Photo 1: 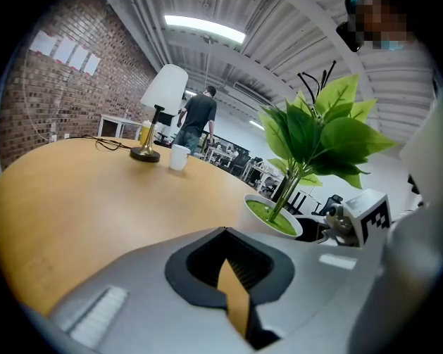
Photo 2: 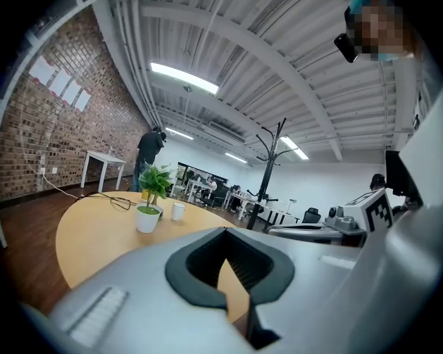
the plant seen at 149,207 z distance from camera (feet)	1.3
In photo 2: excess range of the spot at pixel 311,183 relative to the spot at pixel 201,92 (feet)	2.6
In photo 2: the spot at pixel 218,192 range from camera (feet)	10.2
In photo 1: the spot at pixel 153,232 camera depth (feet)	0.5
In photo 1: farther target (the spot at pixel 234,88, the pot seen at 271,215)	spot at pixel 234,88
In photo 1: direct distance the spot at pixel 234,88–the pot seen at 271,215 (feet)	11.1
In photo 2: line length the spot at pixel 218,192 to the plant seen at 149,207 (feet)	8.9
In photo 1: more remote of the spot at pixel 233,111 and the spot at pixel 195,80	spot at pixel 233,111
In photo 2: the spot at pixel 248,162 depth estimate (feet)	16.3
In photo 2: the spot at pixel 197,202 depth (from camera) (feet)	13.3
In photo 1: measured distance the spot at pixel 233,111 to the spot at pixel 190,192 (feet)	16.5
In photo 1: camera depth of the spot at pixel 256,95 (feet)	8.1
